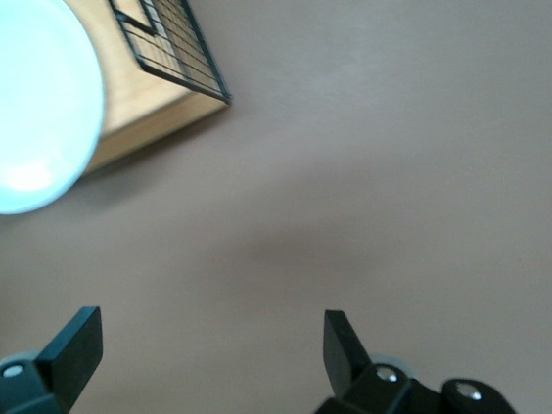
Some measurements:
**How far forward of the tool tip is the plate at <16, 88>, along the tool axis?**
The remaining forward travel before the fingers are even with the plate at <16, 88> is 15.0 cm.

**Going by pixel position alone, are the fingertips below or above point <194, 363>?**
The fingertips appear above point <194, 363> in the camera image.

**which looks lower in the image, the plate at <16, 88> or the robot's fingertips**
In the image, the robot's fingertips appear lower than the plate at <16, 88>.

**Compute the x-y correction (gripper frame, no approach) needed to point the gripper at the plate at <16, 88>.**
In the gripper frame, pointing the fingers straight at the plate at <16, 88> calls for a shift of 16.6 cm to the left and 11.6 cm up.

